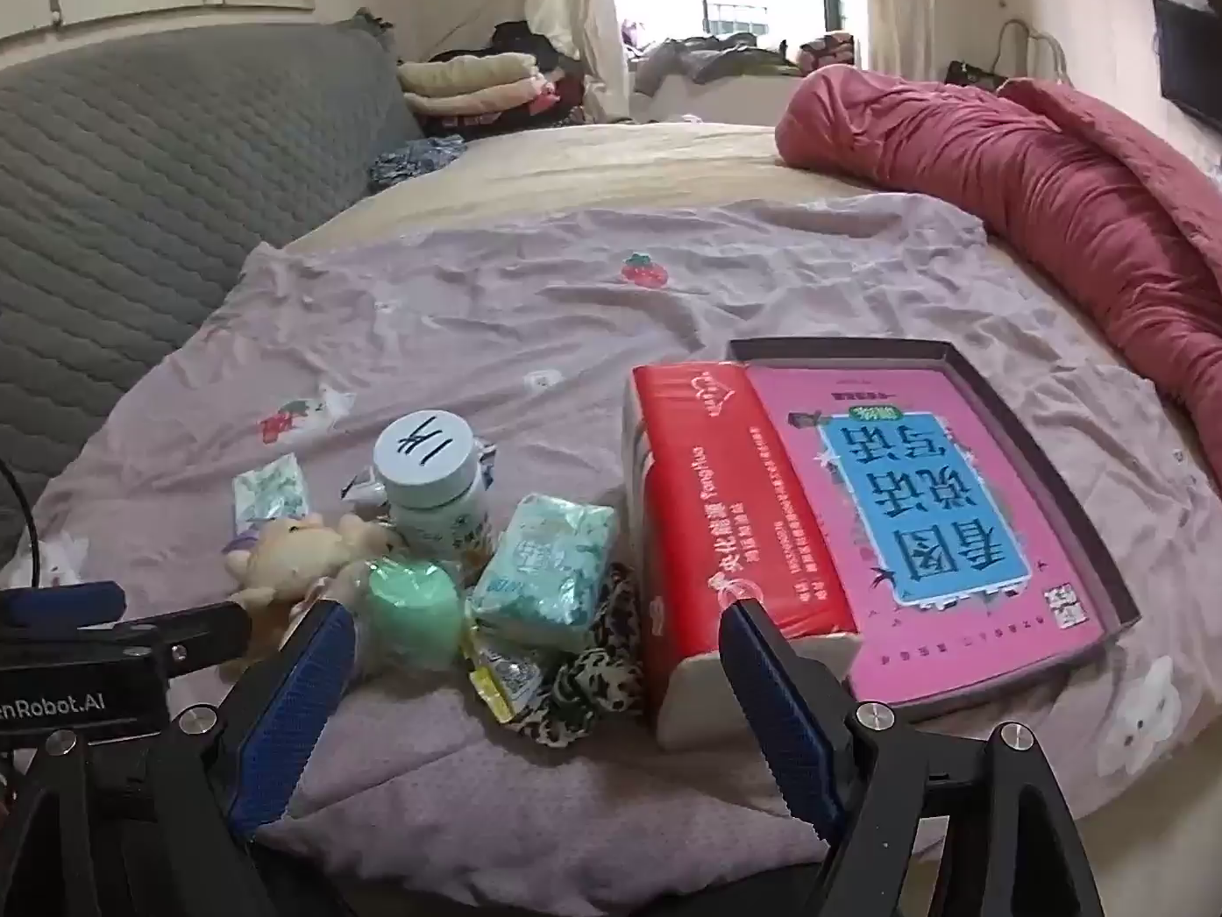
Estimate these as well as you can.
Q1. how wide the green tissue pack at pixel (538, 593) is?
A1. Approximately 2.0 inches.

Q2. How far off is the green tissue pack at pixel (538, 593) from the red box at pixel (723, 526)?
A2. Looks like 3.3 inches.

